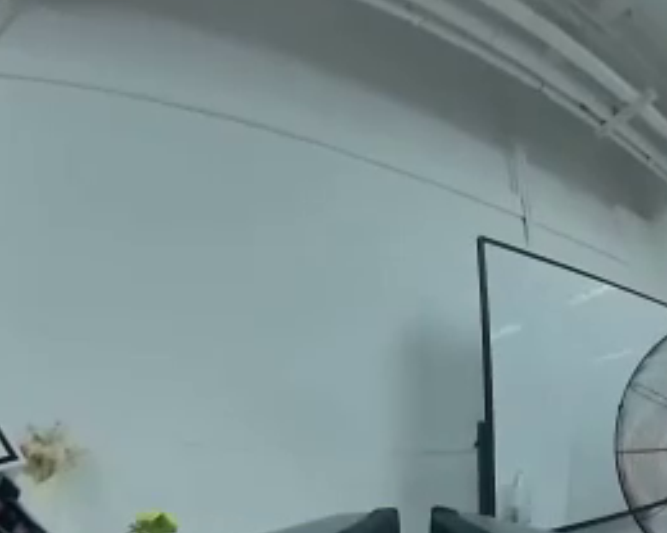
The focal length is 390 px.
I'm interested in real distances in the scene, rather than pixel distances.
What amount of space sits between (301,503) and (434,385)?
585mm

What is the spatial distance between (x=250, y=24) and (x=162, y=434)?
1.724 meters

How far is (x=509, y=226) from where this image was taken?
1708mm

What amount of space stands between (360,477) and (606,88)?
6.983ft

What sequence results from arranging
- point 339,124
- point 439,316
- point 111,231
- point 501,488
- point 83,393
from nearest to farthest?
point 501,488 → point 83,393 → point 111,231 → point 439,316 → point 339,124

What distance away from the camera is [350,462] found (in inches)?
42.14

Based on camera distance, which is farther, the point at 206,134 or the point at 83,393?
the point at 206,134

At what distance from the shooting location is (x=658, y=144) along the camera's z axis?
1.873 metres

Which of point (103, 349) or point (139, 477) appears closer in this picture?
point (139, 477)

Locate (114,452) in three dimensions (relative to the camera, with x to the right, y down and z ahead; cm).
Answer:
(-58.6, 45.7, 90.6)

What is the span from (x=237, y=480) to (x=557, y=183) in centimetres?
220.2

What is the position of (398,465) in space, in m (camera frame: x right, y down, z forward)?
(0.189, 0.623, 1.106)

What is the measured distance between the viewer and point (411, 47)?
206.8cm

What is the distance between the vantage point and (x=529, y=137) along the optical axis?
2118mm

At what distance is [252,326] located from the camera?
1158 millimetres

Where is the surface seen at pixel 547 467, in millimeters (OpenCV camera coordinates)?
(601, 579, 907)

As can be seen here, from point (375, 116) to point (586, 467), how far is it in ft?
5.347

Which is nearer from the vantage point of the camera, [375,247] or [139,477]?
[139,477]

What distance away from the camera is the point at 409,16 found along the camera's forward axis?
153.3 centimetres

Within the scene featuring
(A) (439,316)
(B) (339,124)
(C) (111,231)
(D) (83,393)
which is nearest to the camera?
(D) (83,393)

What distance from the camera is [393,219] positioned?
1493 mm

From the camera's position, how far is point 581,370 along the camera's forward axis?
109.7 cm

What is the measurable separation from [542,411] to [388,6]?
1.675 meters
